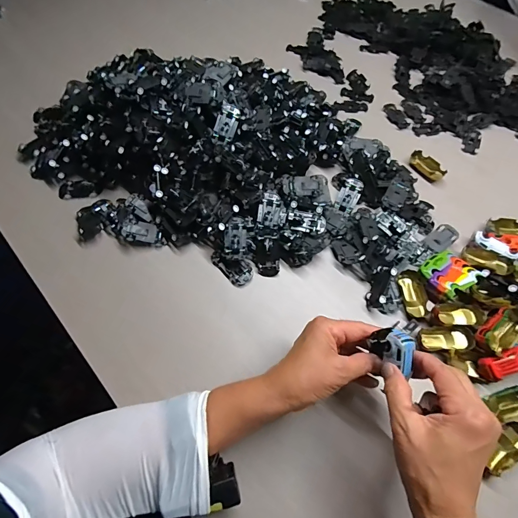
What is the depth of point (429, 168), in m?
0.560
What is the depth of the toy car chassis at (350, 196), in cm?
53.0
